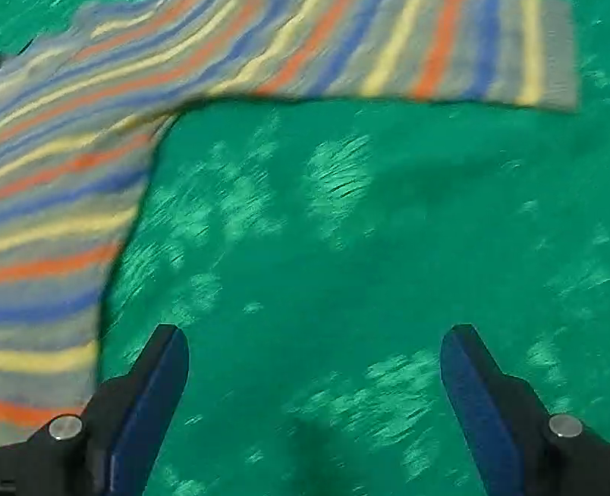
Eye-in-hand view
Query: Compare the depth of the point at 453,182 and the point at 422,32. Which is farther?
Result: the point at 422,32
Query: What's the depth to the point at 588,66? A rough figure will do. Say it as you would aloud.
Result: two hundred nine millimetres
Query: Say the depth of the point at 573,365. A rough figure will do. Say it as you would aloud.
Result: one hundred forty millimetres
Query: distance camera the point at 499,492
A rough figure will do. Say it as you would aloud.
Result: seventy-two millimetres
Query: how far is it the point at 499,492 to the point at 588,66
A rough figure will do. Say it as you would aloud.
Result: two hundred thirty-three millimetres
Query: Find the distance between the point at 586,419 and the camera. A rough figure will do. Say it as you would aloud.
Result: one hundred twenty-eight millimetres
Query: What's the distance from my viewpoint to the point at 28,394? A rough figure will do. Say it as you would aloud.
Result: one hundred eighty-four millimetres
